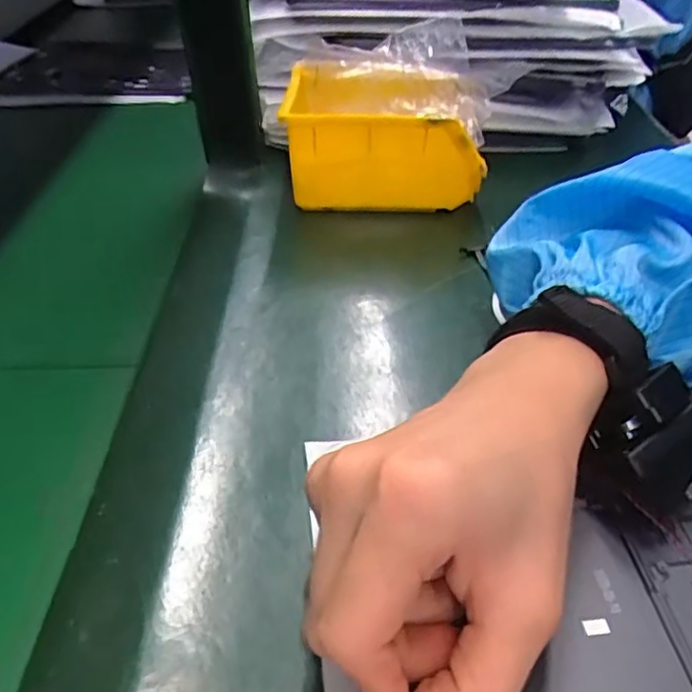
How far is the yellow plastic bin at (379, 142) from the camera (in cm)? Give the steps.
Endpoints: (289, 162), (486, 163)
Physical size ≈ 14.1 cm
Size in pixels = √((486 − 289)² + (163 − 162)²) = 197 px
Focal length ≈ 650 px
Distance = focal length × physical size ÷ size in pixels = 650 × 14.1 ÷ 197 = 46.5 cm
